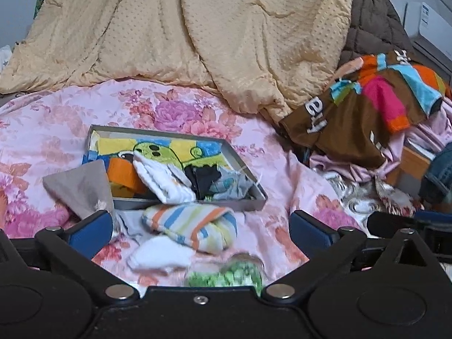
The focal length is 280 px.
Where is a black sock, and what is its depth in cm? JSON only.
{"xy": [205, 178], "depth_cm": 49.2}
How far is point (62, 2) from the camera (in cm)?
88.1
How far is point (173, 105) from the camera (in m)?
0.758
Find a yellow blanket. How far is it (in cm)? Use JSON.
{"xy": [198, 22], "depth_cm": 90.1}
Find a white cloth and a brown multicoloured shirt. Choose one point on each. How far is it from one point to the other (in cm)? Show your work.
White cloth: pixel (161, 180), depth: about 42.5 cm
Brown multicoloured shirt: pixel (363, 110), depth: about 61.4 cm
Gap in the image plane: about 50.0 cm
Depth gap = 61.4 - 42.5 = 18.9 cm
Total distance = sqrt(gap in the image plane^2 + depth gap^2) = sqrt(50.0^2 + 18.9^2) = 53.5 cm
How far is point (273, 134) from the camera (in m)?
0.806
